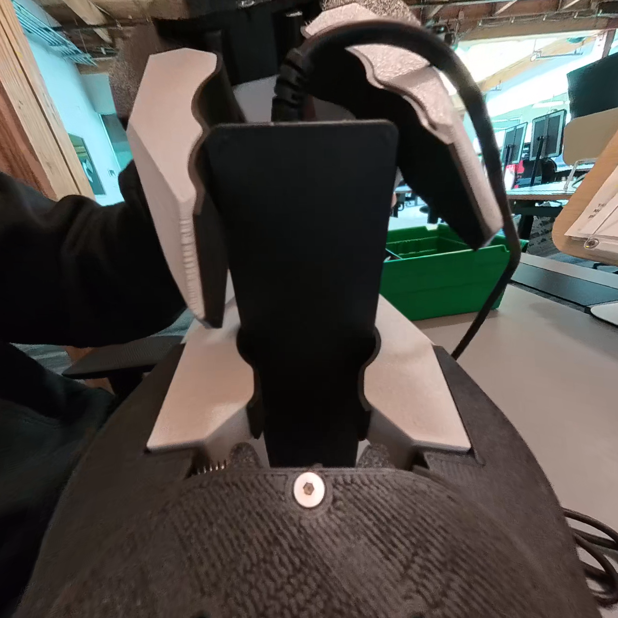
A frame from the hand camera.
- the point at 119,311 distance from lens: 276mm.
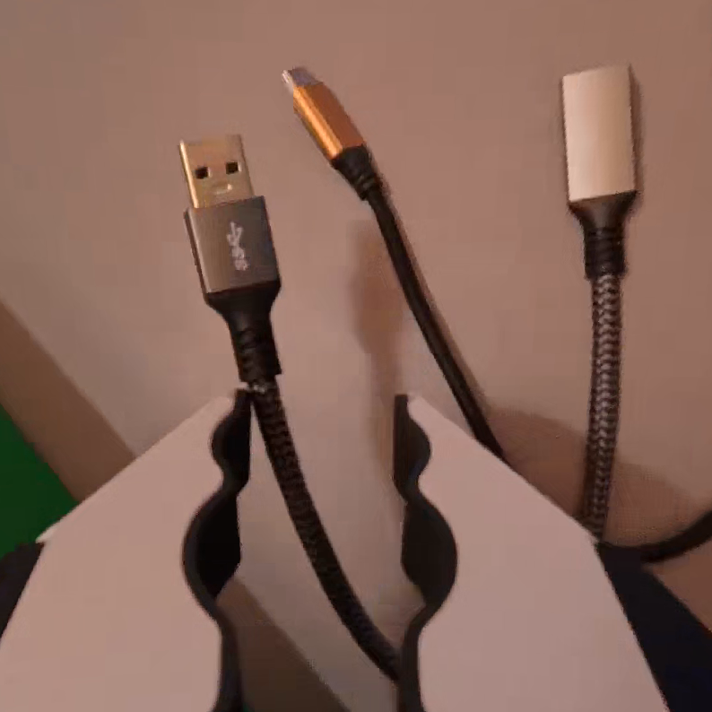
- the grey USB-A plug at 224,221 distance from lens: 142mm.
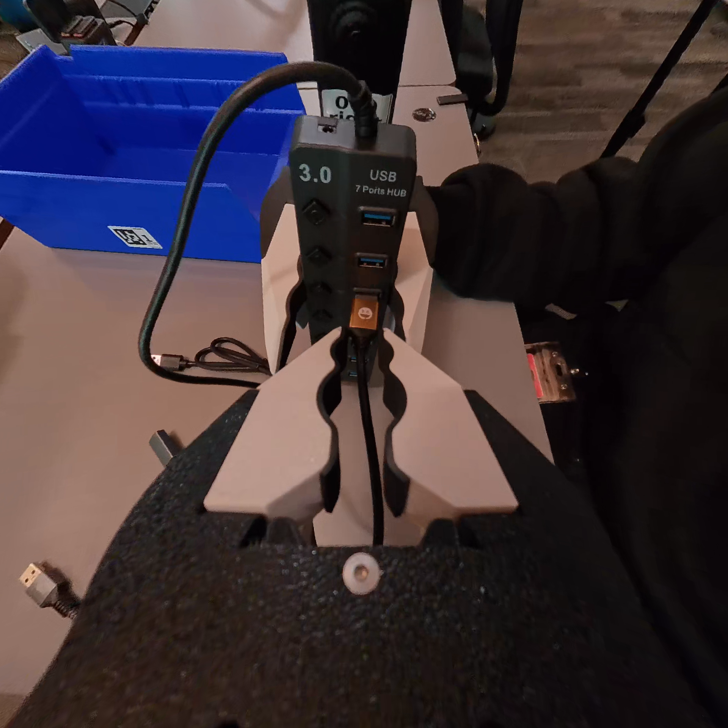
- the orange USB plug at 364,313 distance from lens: 145mm.
